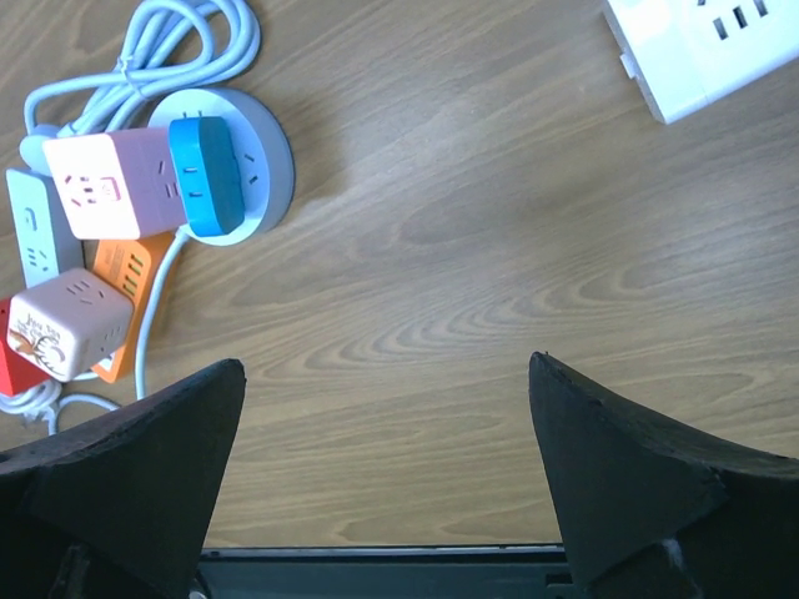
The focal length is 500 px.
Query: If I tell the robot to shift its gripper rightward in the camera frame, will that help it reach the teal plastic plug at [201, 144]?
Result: no
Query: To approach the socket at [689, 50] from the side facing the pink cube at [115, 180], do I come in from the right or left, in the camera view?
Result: left
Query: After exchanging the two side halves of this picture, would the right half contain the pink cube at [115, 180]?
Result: yes
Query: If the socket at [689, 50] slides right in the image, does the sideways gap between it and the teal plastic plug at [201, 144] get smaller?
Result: no
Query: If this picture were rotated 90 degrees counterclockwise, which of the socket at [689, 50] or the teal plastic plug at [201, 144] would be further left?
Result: the socket
